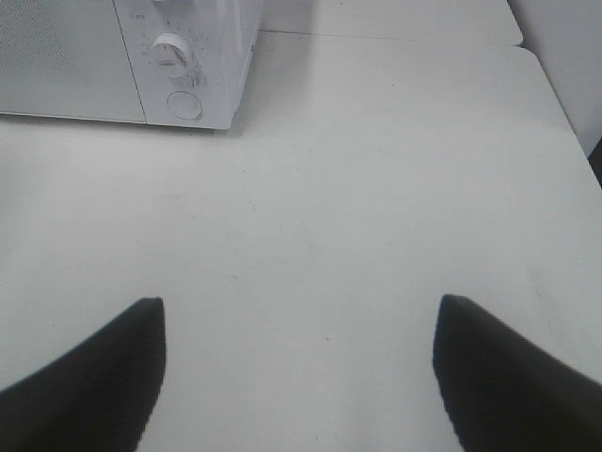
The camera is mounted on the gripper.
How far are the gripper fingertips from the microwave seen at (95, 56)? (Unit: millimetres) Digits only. 436
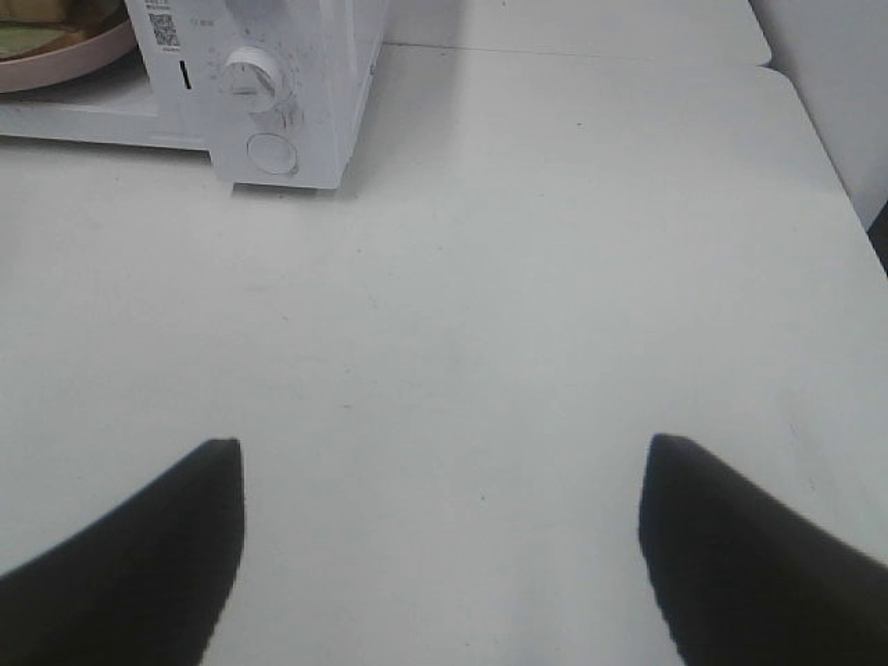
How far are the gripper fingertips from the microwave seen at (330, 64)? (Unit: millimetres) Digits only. 388
